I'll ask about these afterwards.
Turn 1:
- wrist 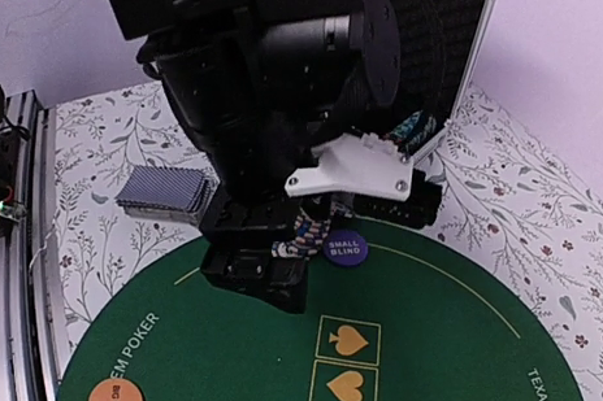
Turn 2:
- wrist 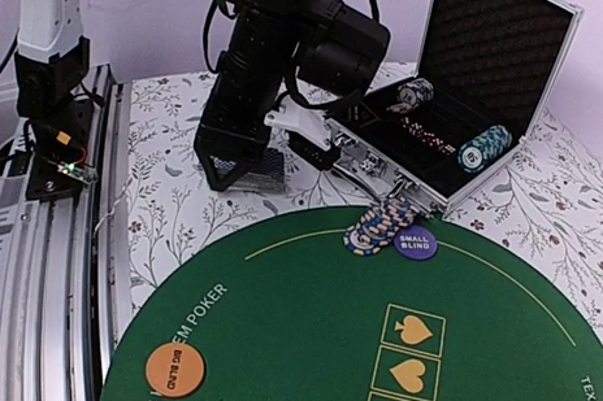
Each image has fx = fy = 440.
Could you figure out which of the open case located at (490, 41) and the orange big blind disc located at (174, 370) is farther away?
open case

